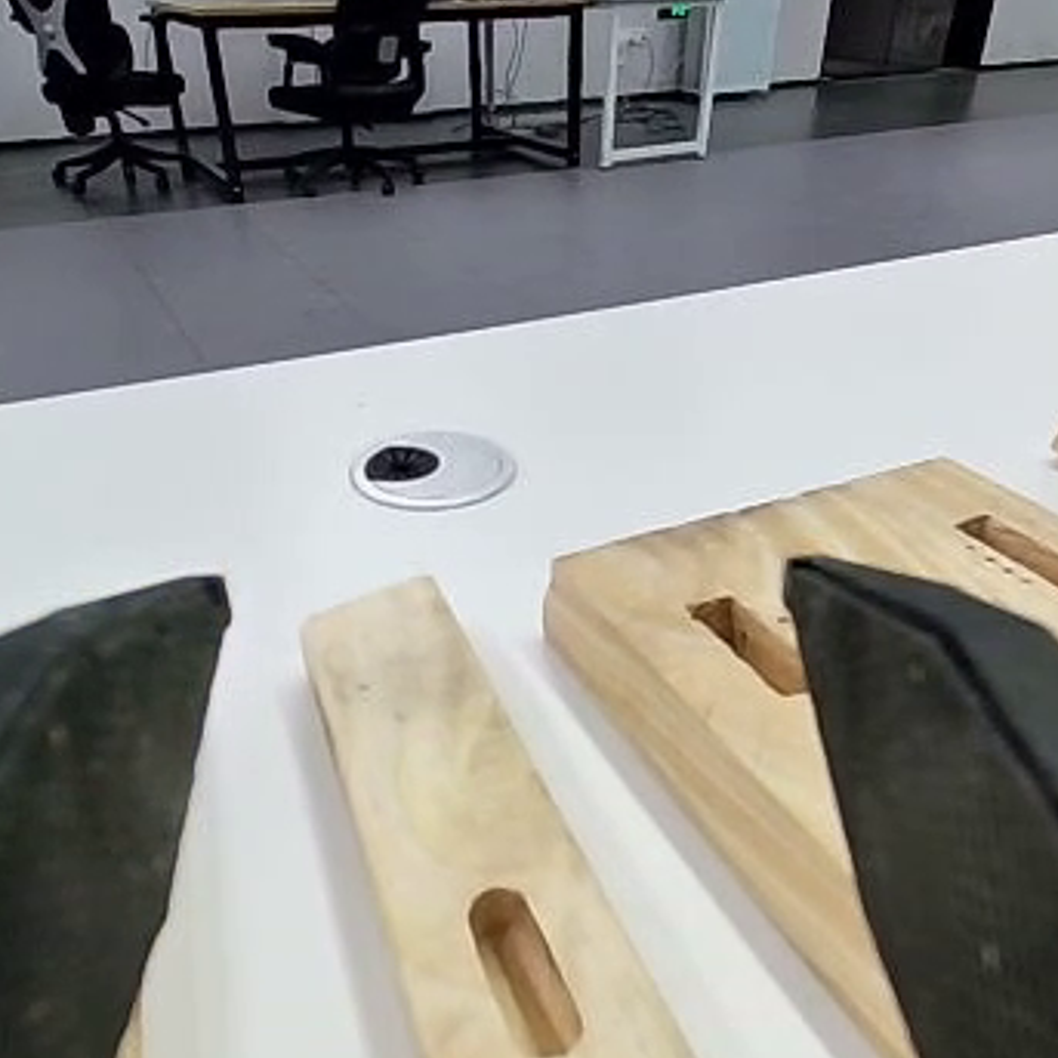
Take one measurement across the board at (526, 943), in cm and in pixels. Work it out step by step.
Real size ≈ 4.0 cm
Opposite edges: (407, 1009), (605, 901)
Apparent size = √((605 − 407)² + (1009 − 901)²) = 226 px
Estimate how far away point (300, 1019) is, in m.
0.17
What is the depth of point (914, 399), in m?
0.41
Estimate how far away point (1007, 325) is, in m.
0.47
